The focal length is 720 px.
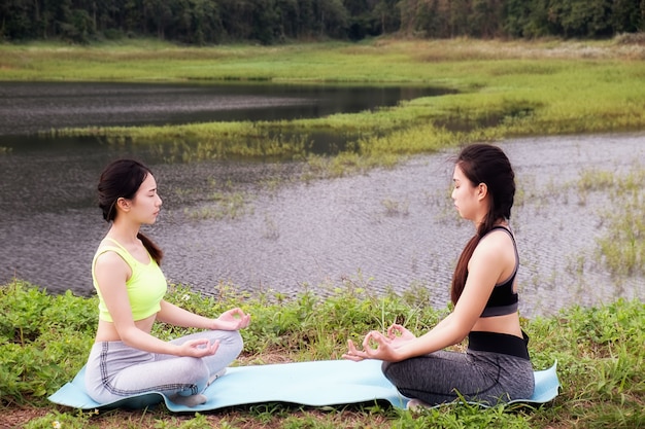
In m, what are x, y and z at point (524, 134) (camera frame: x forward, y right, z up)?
(18.66, 5.28, 2.09)

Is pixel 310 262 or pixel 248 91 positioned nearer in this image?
pixel 310 262

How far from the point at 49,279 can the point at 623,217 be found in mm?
7962

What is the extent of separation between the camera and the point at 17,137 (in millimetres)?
18797

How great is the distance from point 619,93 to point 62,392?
2426 centimetres

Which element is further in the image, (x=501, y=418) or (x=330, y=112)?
(x=330, y=112)

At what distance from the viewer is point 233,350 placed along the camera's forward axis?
136 inches

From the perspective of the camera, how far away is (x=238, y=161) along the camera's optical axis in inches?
623

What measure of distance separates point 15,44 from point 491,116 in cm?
4493

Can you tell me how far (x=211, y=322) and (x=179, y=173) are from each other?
1135cm

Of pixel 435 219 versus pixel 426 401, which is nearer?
pixel 426 401

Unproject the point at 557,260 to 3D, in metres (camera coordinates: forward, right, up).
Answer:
(8.76, 2.88, -0.57)

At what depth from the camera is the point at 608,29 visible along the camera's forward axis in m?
60.6

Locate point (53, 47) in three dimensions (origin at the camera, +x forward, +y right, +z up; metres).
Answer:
(56.38, -21.21, 13.14)

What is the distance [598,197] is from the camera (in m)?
11.9

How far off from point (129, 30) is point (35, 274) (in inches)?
2590

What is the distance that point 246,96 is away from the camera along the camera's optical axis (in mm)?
31156

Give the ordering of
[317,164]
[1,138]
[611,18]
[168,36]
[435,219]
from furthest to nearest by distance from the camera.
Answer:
1. [168,36]
2. [611,18]
3. [1,138]
4. [317,164]
5. [435,219]

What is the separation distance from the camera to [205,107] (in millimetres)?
26359

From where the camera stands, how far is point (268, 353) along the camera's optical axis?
13.6 feet

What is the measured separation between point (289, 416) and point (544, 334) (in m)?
1.86

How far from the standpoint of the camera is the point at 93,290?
26.3 ft

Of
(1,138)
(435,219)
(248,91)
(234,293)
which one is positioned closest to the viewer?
(234,293)
